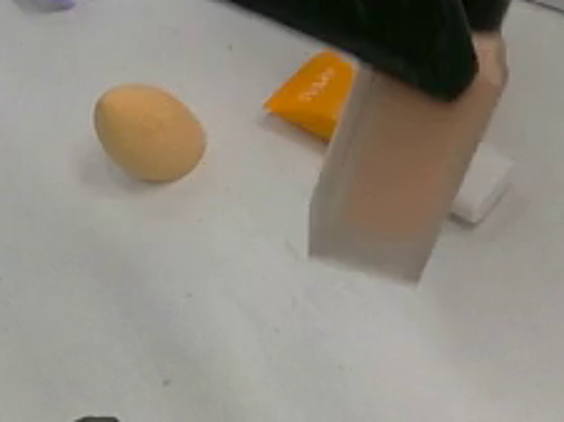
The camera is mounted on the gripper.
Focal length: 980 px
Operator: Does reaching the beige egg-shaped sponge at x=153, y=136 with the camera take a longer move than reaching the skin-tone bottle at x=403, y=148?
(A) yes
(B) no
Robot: A
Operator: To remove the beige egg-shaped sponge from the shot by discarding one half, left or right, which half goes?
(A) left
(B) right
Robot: A
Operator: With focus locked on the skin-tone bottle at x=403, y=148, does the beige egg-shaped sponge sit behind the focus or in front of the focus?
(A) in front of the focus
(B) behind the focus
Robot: B
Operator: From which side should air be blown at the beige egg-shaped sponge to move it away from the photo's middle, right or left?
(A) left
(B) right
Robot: B
